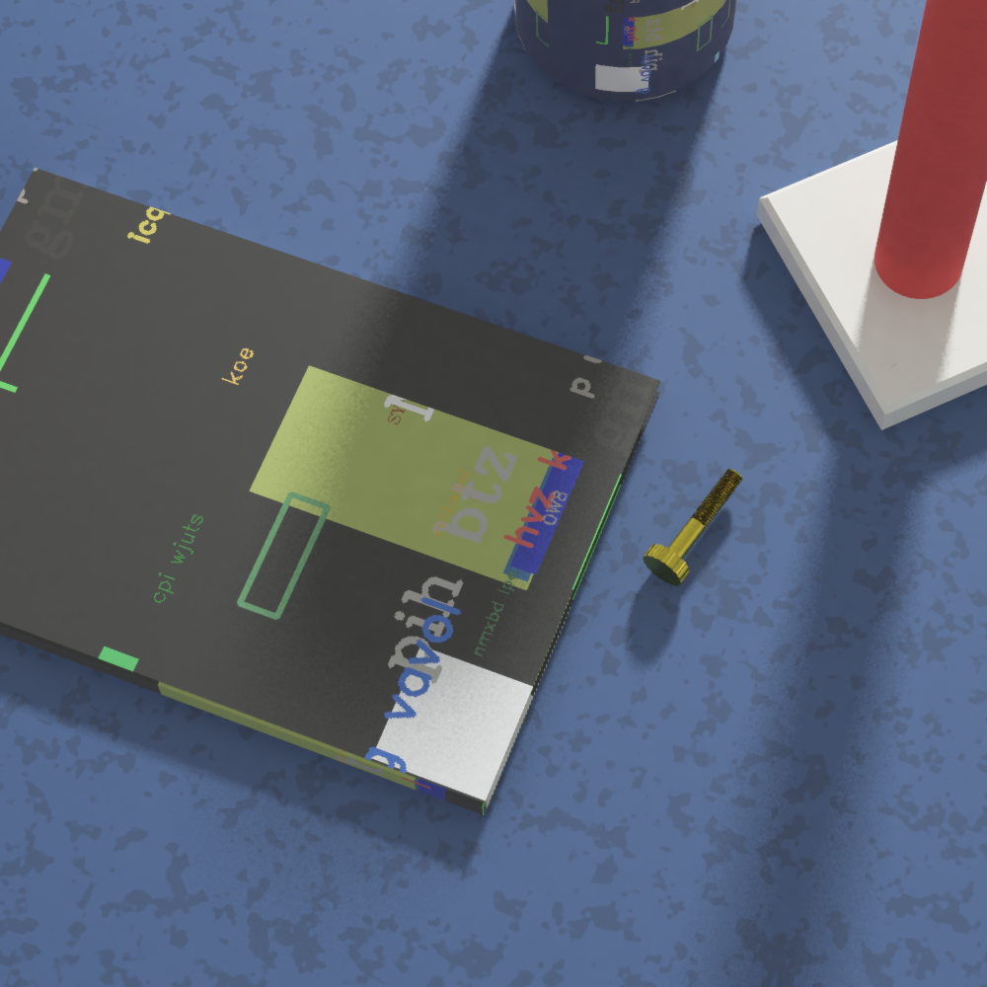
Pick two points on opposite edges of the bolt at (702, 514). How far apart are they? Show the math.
Physical span: about 4.1 cm
Edges: (657, 575), (736, 471)
Apparent span = sqrt((736 - 657)^2 + (575 - 471)^2) = 131 px
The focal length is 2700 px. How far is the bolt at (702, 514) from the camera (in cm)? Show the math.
Distance from the camera = focal length * physical span / apparent span = 2700 * 4.1 / 131 = 84.5 cm
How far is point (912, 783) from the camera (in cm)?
80.3
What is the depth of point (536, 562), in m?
0.826
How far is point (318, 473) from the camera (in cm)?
84.1
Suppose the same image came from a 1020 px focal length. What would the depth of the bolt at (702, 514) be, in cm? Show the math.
Distance from the camera = focal length * physical span / apparent span = 1020 * 4.1 / 131 = 31.9 cm
